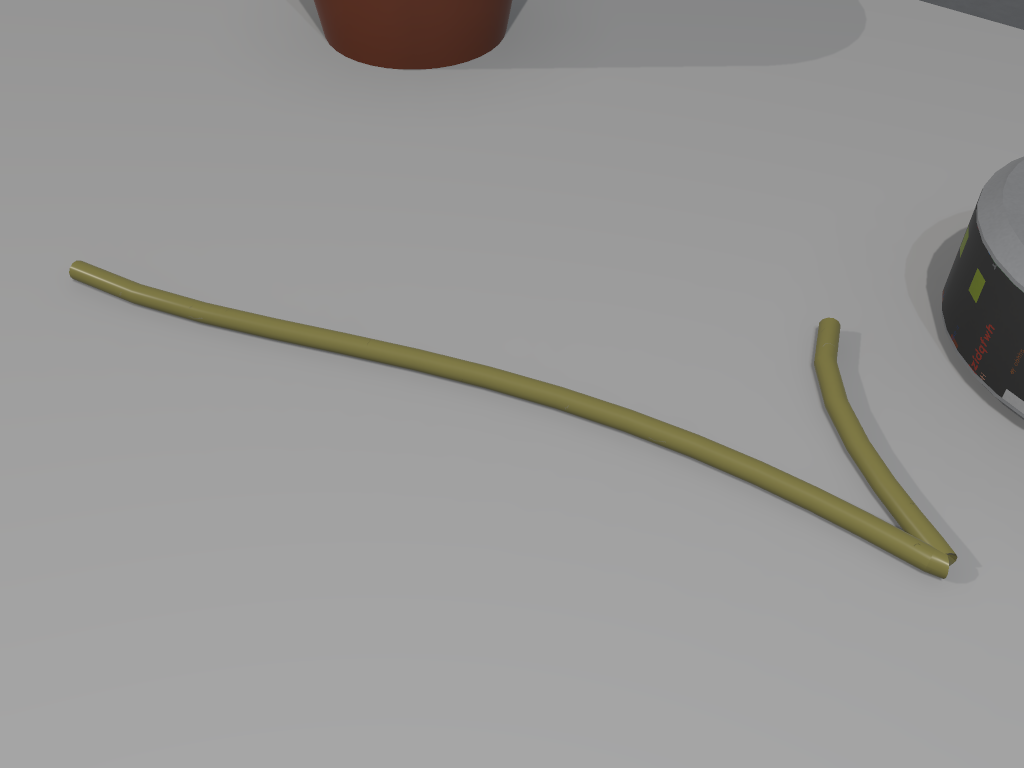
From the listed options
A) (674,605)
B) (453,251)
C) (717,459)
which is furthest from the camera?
(453,251)

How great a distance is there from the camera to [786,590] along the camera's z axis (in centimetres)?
19.2

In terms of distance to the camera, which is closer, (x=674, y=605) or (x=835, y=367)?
(x=674, y=605)

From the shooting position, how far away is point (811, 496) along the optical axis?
203 millimetres

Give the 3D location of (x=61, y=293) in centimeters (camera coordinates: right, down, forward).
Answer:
(-11.1, -2.2, 25.2)

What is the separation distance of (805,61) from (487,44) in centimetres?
10.8

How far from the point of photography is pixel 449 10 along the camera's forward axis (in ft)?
1.064

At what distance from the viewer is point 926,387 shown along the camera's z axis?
0.763 ft

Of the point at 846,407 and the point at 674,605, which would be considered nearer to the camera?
the point at 674,605

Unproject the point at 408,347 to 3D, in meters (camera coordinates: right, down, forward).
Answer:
(-0.024, -0.008, 0.233)

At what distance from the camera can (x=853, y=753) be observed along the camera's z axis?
0.554 feet

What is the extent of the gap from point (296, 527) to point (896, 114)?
0.764 feet

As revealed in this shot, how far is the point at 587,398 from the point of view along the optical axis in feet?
0.726

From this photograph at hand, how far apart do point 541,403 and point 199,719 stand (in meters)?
0.095

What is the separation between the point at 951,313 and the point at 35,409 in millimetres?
208

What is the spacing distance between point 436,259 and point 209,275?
5.7cm

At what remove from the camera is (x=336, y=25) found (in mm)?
337

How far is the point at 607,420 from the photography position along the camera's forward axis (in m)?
0.219

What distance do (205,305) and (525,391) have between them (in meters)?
0.080

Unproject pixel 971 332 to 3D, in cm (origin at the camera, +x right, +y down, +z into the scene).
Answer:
(10.2, -1.1, 22.8)

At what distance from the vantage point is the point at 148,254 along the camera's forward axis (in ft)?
0.868

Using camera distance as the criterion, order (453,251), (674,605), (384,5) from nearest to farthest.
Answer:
1. (674,605)
2. (453,251)
3. (384,5)

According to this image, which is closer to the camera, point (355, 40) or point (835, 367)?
point (835, 367)
